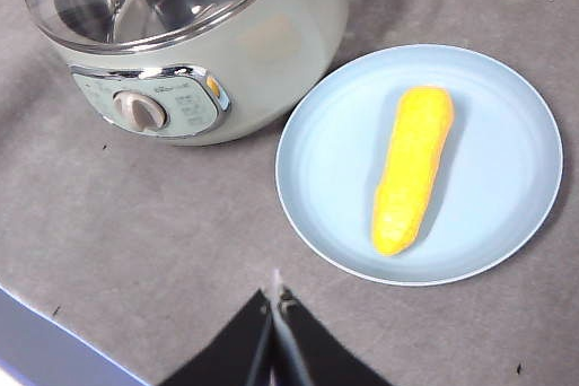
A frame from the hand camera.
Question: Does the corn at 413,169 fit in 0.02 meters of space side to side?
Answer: no

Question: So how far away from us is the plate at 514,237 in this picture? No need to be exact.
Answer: 34 centimeters

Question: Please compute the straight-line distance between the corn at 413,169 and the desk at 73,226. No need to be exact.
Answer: 29 centimeters

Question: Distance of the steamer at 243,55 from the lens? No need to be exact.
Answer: 34 centimeters

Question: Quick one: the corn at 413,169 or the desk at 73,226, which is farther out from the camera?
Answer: the desk

